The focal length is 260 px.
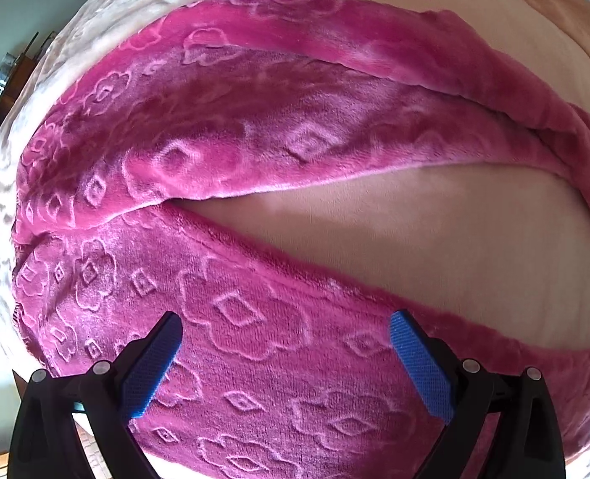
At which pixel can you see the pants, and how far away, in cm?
[247, 163], 13.8 cm

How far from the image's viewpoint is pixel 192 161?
0.137 m

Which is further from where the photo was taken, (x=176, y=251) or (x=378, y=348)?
(x=176, y=251)

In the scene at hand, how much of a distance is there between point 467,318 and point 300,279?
0.116 metres

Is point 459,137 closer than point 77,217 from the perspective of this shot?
Yes

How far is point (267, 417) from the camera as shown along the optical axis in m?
0.153

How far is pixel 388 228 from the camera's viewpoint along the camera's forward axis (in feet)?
0.495

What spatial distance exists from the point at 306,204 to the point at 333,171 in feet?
0.095

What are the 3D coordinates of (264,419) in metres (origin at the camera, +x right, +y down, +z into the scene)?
(-0.021, 0.130, 0.153)

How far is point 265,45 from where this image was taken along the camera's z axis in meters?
0.155

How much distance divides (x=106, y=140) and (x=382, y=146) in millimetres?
242

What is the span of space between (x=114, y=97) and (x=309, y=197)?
0.242 meters

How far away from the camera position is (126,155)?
13.8 cm

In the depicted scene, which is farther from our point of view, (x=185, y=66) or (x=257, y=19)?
(x=185, y=66)

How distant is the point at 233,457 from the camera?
0.154m

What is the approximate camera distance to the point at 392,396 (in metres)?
0.137

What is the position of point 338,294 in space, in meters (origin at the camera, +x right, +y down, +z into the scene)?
(0.024, 0.030, 0.140)

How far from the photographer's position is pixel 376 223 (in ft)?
0.499

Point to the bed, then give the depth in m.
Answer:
(436, 247), 0.145 m
